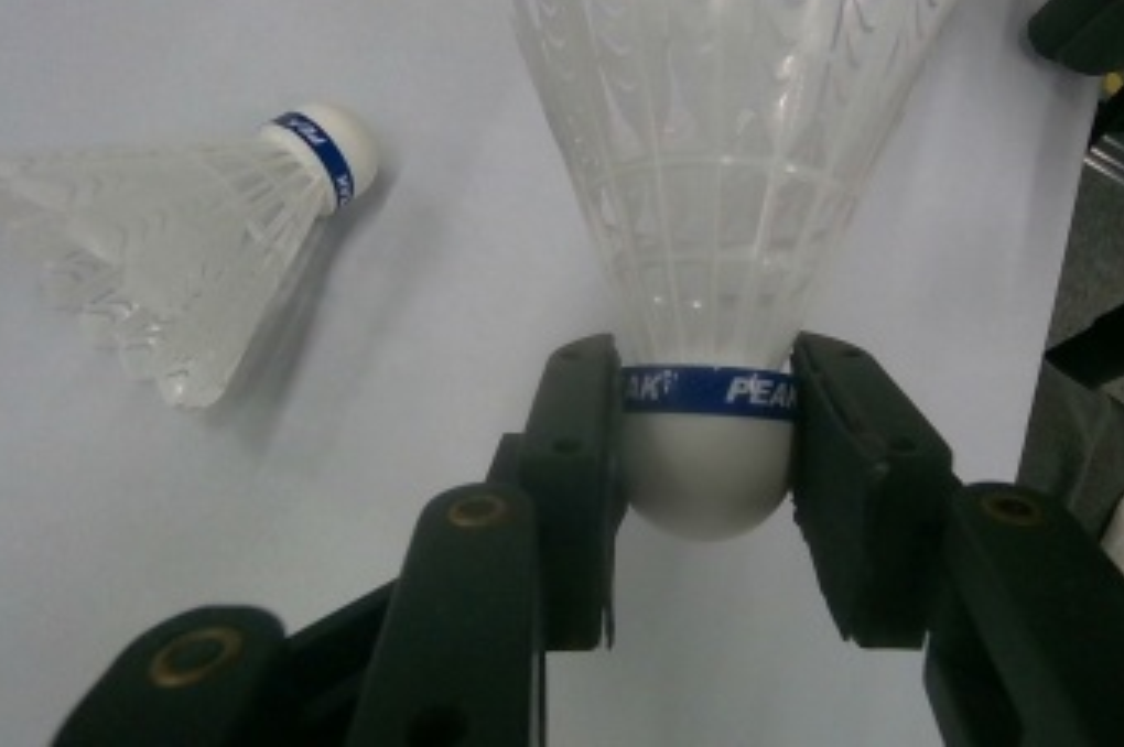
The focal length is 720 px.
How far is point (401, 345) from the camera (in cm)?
19.3
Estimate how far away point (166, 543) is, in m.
0.17
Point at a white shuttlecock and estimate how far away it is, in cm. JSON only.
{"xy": [163, 229], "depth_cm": 13.6}
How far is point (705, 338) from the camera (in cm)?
8.3
